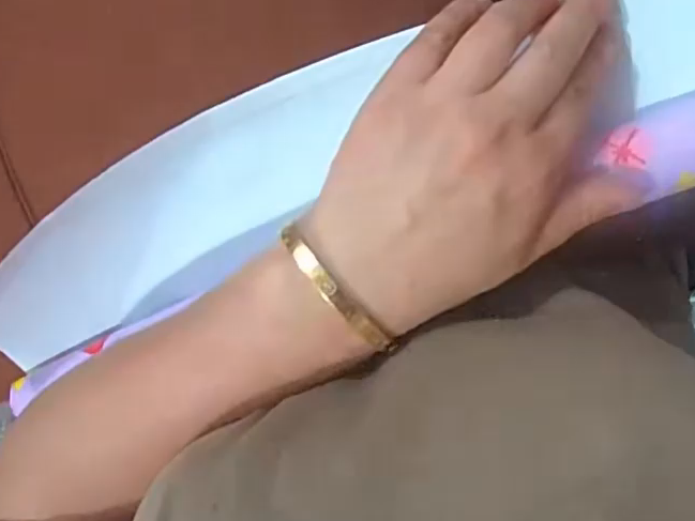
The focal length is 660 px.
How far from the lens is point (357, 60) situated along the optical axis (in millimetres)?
264

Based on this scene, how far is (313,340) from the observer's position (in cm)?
23.0

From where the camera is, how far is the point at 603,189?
0.239 metres

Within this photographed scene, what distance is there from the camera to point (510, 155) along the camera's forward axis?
0.211 metres

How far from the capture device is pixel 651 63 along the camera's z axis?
24.8cm

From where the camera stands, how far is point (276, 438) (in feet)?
0.697

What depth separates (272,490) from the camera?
19.6cm
